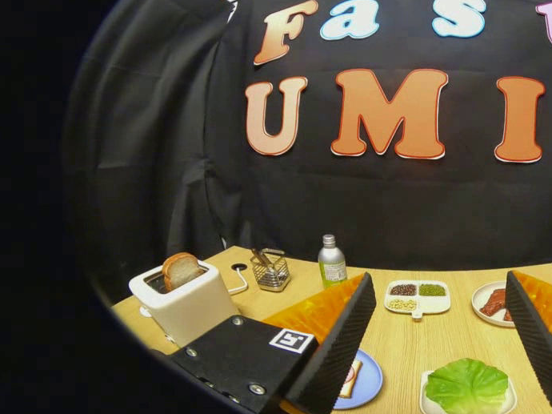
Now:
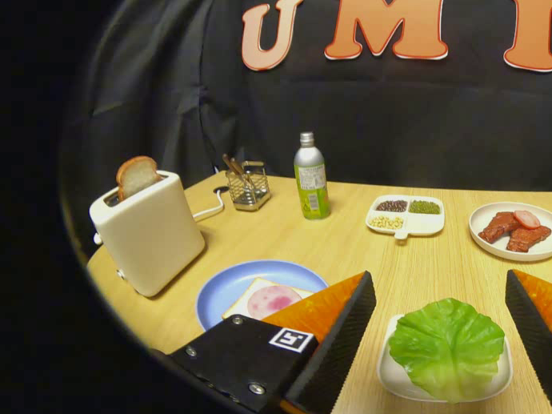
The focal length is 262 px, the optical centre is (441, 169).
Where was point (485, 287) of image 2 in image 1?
[489, 348]
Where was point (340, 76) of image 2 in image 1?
[346, 171]
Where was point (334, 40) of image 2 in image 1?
[340, 135]
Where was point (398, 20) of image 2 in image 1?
[398, 119]
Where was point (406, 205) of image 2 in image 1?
[416, 288]
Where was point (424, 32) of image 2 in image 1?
[423, 132]
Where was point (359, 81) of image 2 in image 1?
[365, 178]
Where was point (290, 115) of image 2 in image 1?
[299, 203]
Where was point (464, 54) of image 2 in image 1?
[458, 151]
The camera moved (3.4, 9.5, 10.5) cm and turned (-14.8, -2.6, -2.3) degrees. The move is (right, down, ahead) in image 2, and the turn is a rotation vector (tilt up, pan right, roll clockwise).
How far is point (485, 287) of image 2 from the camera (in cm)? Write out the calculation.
Match in image 1: (489, 348)
Lens distortion: too large to triangulate
Estimated depth ≈ 35.2 cm
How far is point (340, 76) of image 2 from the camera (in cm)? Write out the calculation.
Match in image 1: (346, 171)
Lens distortion: too large to triangulate
Estimated depth ≈ 69.4 cm
